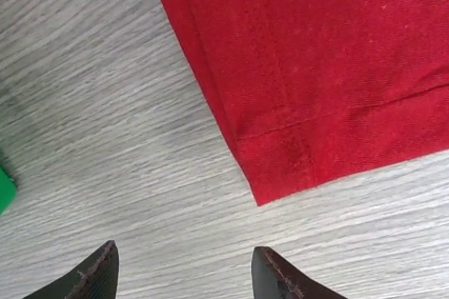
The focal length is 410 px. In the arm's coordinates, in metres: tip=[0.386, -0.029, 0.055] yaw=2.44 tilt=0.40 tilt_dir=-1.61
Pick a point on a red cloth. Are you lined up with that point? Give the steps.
Red cloth: pixel (342, 61)
Where the gripper would land: (212, 192)
Offset right in the image ≈ 0.044 m
Offset up in the image ≈ 0.061 m
Image right, in the arm's axes = (cos(yaw), sin(yaw)) = (cos(2.44), sin(2.44)) = (-0.764, 0.645)
Image up, in the arm's axes = (-sin(yaw), cos(yaw)) = (-0.645, -0.764)
Move = offset right · image right + offset up · image up = 0.044 · (-0.764, 0.645) + 0.061 · (-0.645, -0.764) = (-0.073, -0.018) m
Goal = tip + move = (0.386, -0.029) + (-0.073, -0.018) = (0.313, -0.047) m
Length of the move = √((-0.073)² + (-0.018)²) = 0.075 m
Lined up (within 0.02 m)? 0.075 ≥ 0.02, so no
